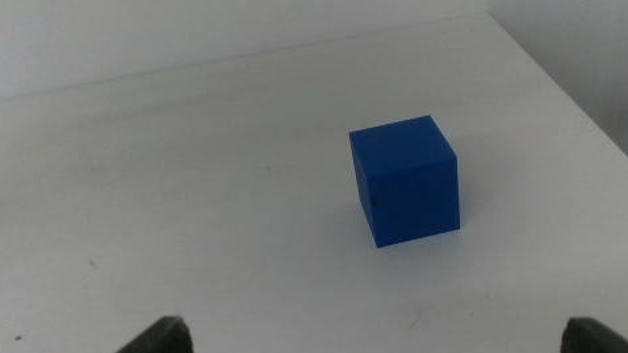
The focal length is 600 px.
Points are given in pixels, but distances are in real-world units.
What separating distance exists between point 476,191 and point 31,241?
0.298 metres

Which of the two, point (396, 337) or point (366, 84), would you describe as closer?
point (396, 337)

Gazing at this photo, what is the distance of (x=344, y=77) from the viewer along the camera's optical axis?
55.1 cm

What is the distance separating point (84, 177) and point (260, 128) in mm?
142

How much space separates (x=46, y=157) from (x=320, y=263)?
0.295m

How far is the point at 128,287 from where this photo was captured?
0.358 m

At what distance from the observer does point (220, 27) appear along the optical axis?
0.617m

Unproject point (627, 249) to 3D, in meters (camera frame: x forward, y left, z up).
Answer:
(0.309, -0.164, -0.038)

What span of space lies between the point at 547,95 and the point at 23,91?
1.686 feet

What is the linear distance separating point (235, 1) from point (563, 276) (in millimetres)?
428

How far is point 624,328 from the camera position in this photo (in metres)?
0.268

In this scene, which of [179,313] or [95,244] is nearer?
[179,313]

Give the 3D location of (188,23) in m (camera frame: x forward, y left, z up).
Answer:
(0.614, 0.125, 0.153)

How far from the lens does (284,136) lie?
48.0cm

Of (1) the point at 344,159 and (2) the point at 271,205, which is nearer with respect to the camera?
(2) the point at 271,205

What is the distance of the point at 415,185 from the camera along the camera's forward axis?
0.324m

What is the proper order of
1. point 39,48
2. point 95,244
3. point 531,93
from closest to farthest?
point 95,244
point 531,93
point 39,48

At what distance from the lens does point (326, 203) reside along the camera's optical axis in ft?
1.293

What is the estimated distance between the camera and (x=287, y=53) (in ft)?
2.051

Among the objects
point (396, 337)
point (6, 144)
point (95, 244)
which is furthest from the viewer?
point (6, 144)

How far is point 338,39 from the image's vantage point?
63.4cm

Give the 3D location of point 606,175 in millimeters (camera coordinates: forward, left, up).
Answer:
(365, -179, 1)

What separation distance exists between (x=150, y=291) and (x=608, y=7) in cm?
54.7
